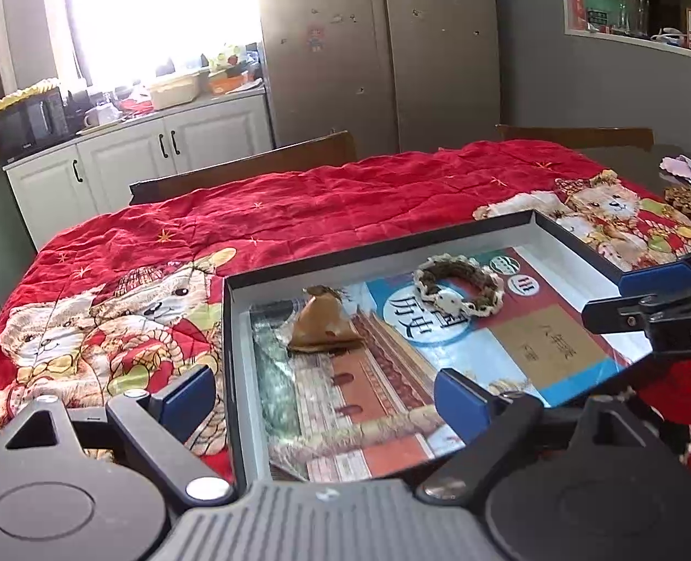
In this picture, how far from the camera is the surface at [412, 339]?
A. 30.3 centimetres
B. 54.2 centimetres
A

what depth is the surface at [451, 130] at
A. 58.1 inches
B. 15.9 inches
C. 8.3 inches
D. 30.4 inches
A

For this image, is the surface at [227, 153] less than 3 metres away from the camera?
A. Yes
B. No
A

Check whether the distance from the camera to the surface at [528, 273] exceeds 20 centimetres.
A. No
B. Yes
B

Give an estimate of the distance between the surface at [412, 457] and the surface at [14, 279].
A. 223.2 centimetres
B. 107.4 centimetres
A

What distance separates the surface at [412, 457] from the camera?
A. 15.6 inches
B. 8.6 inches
B

